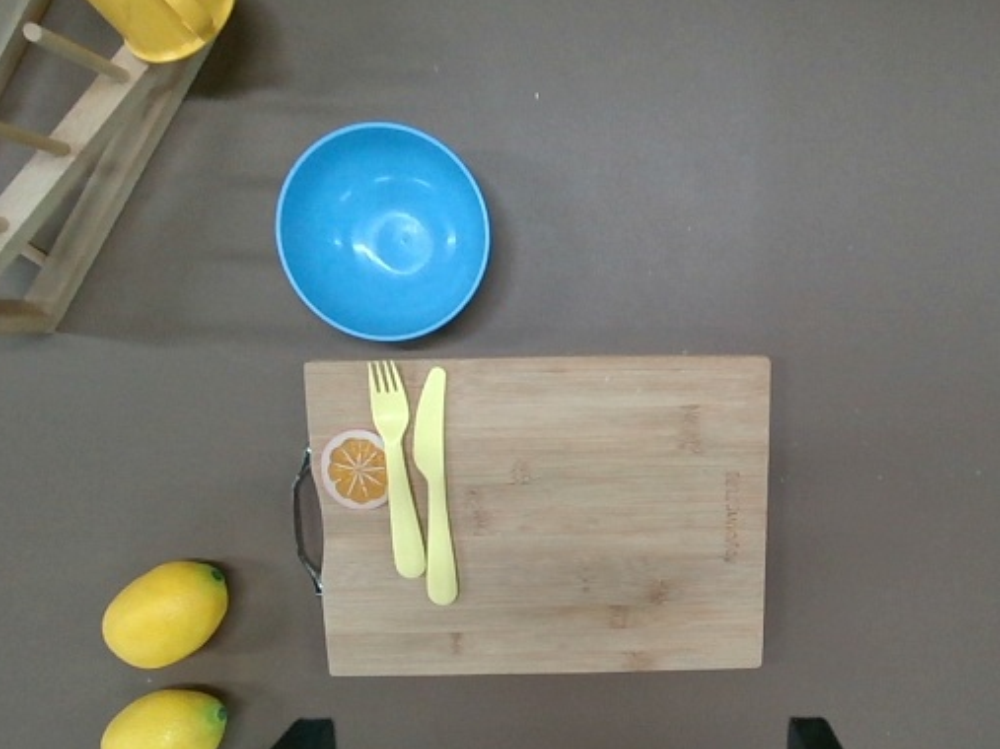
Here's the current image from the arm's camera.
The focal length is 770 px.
What does the wooden cutting board at [547, 513] measure across?
(A) 549 millimeters
(B) 323 millimeters
(C) 1590 millimeters
(D) 935 millimeters
B
How much distance separates the camera from the wooden cutting board at [547, 513]?
(A) 557 millimeters
(B) 316 millimeters
A
